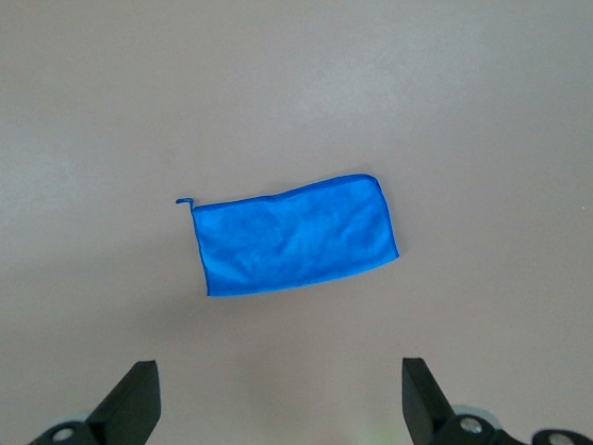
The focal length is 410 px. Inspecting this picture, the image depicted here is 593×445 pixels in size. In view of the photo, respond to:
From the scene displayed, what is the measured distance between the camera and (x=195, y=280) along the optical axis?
64.4cm

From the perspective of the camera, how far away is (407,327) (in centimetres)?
64.0

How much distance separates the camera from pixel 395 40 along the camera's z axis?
562mm

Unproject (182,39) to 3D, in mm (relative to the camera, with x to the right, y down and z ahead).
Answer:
(-160, -257, 578)

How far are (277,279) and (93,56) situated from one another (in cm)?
41.8

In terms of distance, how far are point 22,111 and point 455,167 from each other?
63.7 cm

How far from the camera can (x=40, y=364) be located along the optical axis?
2.235 feet

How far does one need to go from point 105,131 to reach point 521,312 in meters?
0.69

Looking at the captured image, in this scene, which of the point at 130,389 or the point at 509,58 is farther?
the point at 509,58

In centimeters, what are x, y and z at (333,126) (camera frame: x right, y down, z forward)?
(5.4, -13.9, 59.0)

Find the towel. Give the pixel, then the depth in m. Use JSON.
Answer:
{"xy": [295, 236], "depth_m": 0.621}

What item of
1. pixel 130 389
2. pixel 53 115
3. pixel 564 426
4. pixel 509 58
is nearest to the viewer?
pixel 130 389

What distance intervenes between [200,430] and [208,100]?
1.746ft

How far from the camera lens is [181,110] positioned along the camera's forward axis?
597 millimetres

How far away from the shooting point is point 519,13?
545 millimetres

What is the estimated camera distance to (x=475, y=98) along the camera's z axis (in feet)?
1.87

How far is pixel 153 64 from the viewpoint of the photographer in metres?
0.59

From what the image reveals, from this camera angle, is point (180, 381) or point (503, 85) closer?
point (503, 85)
